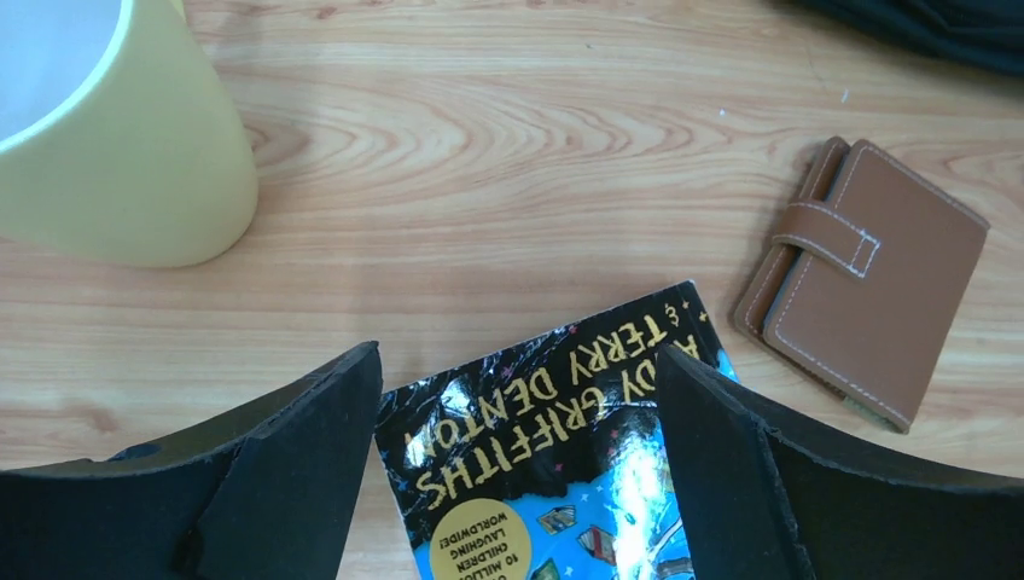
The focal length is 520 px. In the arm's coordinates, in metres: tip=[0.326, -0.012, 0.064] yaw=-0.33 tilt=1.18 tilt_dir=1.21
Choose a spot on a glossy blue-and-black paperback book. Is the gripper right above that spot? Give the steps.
Glossy blue-and-black paperback book: at (544, 464)
Where the gripper would land: (510, 372)
Error right in the picture ~ 0.011 m
Error up in the picture ~ -0.030 m
Picture right, in the arm's axes = (cos(yaw), sin(yaw)) = (cos(-0.33), sin(-0.33)) = (0.946, -0.324)
Picture up, in the arm's axes = (-sin(yaw), cos(yaw)) = (0.324, 0.946)
Move = error right * picture right + error up * picture up = 0.011 * (0.946, -0.324) + (-0.030) * (0.324, 0.946) = (0.001, -0.032) m
Target = tip + move = (0.326, -0.012) + (0.001, -0.032) = (0.327, -0.044) m
Distance to move = sqrt(0.001**2 + (-0.032)**2) = 0.032 m
Lined up (within 0.02 m)? 0.032 >= 0.02, so no
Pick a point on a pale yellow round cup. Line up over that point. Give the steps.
Pale yellow round cup: at (122, 158)
Where the gripper would land: (510, 372)
Error right in the picture ~ -0.100 m
Error up in the picture ~ 0.042 m
Picture right, in the arm's axes = (cos(yaw), sin(yaw)) = (cos(-0.33), sin(-0.33)) = (0.946, -0.324)
Picture up, in the arm's axes = (-sin(yaw), cos(yaw)) = (0.324, 0.946)
Move = error right * picture right + error up * picture up = -0.100 * (0.946, -0.324) + 0.042 * (0.324, 0.946) = (-0.081, 0.072) m
Target = tip + move = (0.326, -0.012) + (-0.081, 0.072) = (0.245, 0.060) m
Distance to move = sqrt((-0.081)**2 + 0.072**2) = 0.108 m
Lined up before moving (within 0.02 m)? 0.108 >= 0.02, so no
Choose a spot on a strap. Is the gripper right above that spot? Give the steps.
Strap: at (830, 235)
Where the gripper would land: (510, 372)
Error right in the picture ~ 0.126 m
Error up in the picture ~ 0.057 m
Picture right, in the arm's axes = (cos(yaw), sin(yaw)) = (cos(-0.33), sin(-0.33)) = (0.946, -0.324)
Picture up, in the arm's axes = (-sin(yaw), cos(yaw)) = (0.324, 0.946)
Move = error right * picture right + error up * picture up = 0.126 * (0.946, -0.324) + 0.057 * (0.324, 0.946) = (0.138, 0.013) m
Target = tip + move = (0.326, -0.012) + (0.138, 0.013) = (0.464, 0.001) m
Distance to move = sqrt(0.138**2 + 0.013**2) = 0.139 m
Lined up (within 0.02 m)? 0.139 >= 0.02, so no
